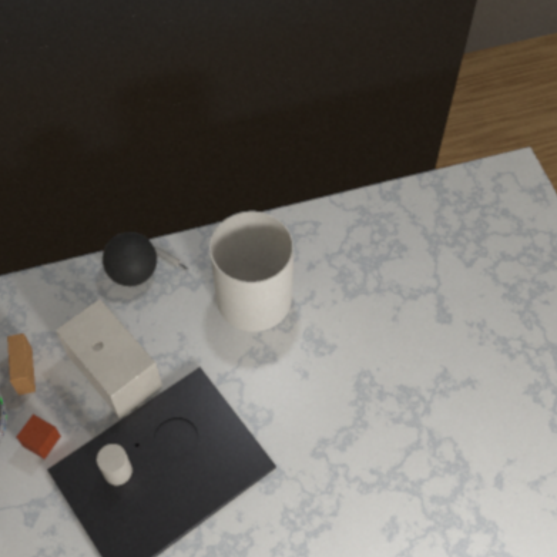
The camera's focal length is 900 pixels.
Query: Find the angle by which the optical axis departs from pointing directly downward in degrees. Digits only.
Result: 30
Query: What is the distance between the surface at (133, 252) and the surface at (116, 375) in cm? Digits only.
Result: 15.0
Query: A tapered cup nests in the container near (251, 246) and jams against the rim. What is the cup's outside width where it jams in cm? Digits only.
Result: 8.7
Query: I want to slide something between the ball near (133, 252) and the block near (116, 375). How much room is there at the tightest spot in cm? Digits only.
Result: 4.0
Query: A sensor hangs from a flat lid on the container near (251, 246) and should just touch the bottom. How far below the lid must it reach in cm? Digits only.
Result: 11.1
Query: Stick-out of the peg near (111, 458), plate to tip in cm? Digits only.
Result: 4.2
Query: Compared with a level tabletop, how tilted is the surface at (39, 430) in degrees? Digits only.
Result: 0
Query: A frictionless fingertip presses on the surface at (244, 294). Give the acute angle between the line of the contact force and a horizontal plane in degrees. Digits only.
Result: 0
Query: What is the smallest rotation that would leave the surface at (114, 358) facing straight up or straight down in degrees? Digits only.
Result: 0
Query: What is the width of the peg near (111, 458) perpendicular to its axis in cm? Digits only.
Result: 2.9
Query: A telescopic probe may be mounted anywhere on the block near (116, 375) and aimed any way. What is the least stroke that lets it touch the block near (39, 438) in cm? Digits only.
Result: 5.9
